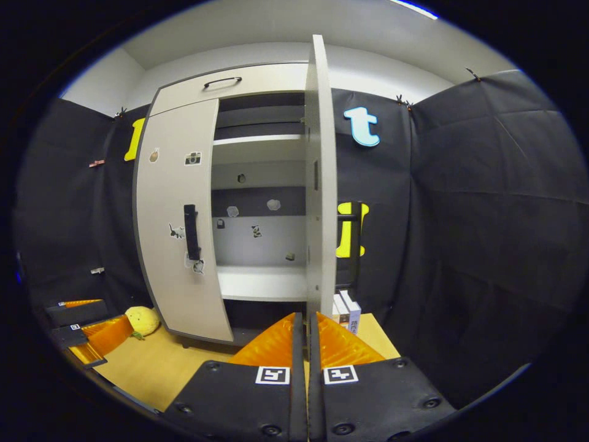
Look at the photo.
depth to point (448, 329) (cm):
59
estimated 3D distance, point (216, 137) to point (373, 204) (cm):
77
spatial distance point (177, 169) to point (164, 166) (cm):
5
